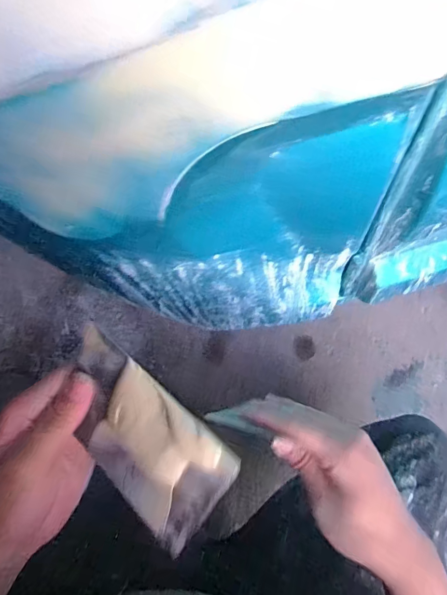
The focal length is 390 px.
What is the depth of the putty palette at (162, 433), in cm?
26.2
